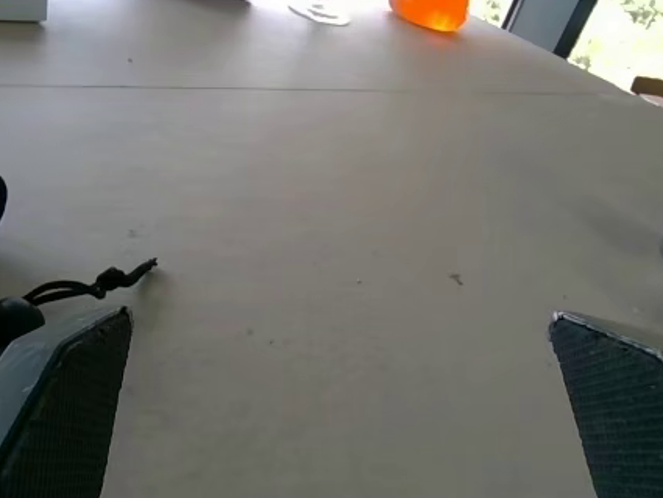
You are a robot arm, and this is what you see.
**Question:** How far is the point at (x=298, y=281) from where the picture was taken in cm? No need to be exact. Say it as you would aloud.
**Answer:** Twenty-six centimetres

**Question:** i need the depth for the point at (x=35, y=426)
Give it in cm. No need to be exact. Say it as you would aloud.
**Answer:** Six centimetres

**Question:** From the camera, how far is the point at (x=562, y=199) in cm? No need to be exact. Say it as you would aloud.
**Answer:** Forty-four centimetres

